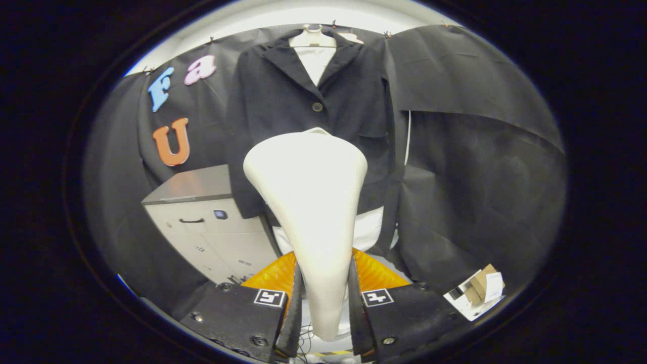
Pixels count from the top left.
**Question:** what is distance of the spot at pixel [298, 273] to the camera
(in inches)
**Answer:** 3.7

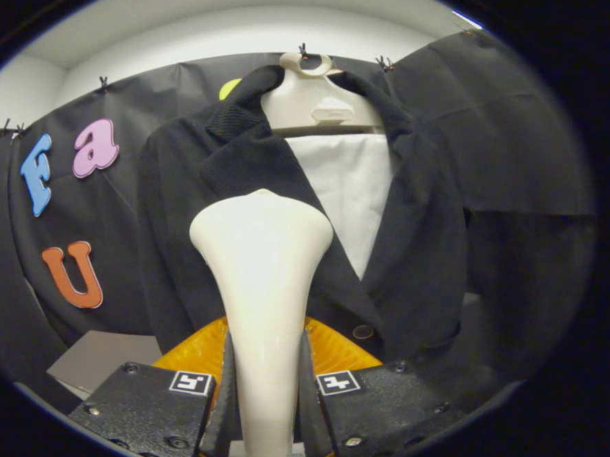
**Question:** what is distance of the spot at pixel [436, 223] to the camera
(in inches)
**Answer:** 8.3

